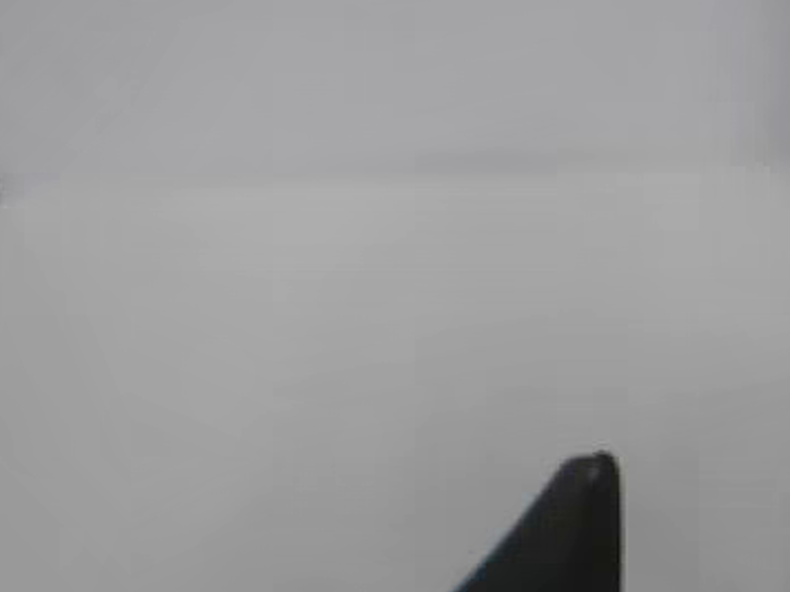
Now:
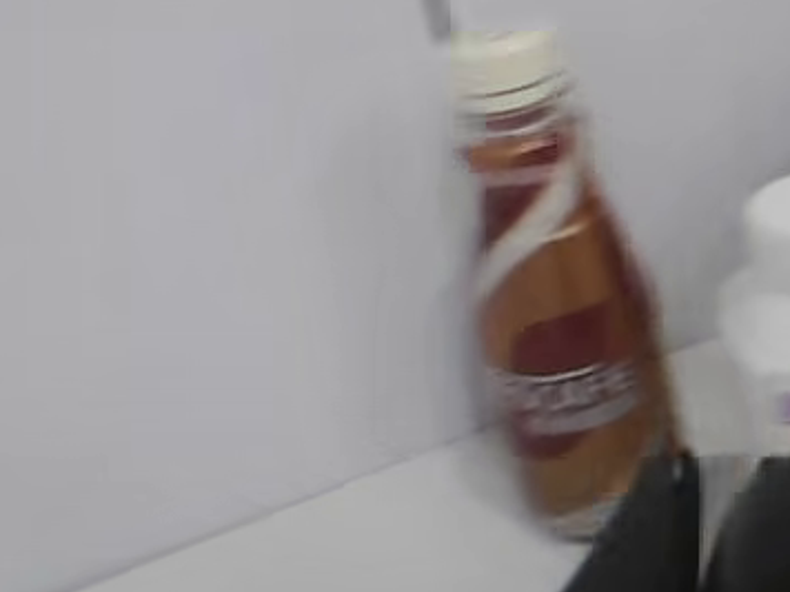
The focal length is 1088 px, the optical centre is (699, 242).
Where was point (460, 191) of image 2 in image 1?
out of view
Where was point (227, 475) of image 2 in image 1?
[657, 123]
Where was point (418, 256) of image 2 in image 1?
out of view
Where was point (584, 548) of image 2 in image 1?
out of view
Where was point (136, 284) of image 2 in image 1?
out of view
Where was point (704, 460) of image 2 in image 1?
out of view
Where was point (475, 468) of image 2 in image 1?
out of view
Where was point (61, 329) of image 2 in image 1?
out of view
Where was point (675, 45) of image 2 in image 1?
out of view
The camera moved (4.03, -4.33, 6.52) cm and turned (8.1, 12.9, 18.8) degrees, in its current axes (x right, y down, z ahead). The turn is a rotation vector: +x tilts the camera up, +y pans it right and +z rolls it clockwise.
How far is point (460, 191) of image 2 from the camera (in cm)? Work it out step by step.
Same point in image 1: out of view, so can't triangulate
Estimated depth ≈ 38.6 cm
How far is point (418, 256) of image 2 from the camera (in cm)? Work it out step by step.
Same point in image 1: out of view, so can't triangulate
Estimated depth ≈ 38.8 cm
